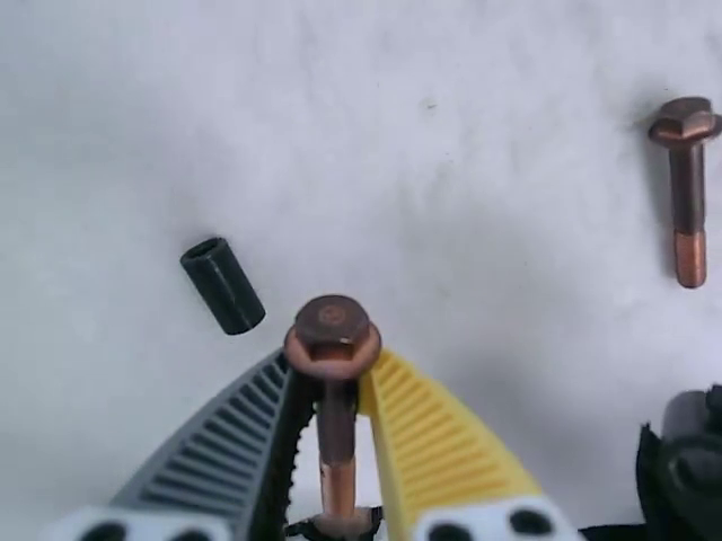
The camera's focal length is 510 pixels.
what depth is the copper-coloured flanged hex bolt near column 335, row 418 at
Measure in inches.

4.5

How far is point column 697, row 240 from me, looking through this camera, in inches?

7.0

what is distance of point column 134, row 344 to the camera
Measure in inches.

8.6

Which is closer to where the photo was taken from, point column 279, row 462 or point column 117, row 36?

point column 279, row 462

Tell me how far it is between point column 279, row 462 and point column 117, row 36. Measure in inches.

5.5

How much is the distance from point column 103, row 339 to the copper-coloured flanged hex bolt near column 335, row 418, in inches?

5.8

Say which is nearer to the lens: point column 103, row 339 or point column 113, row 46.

point column 113, row 46

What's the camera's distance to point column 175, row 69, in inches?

6.4

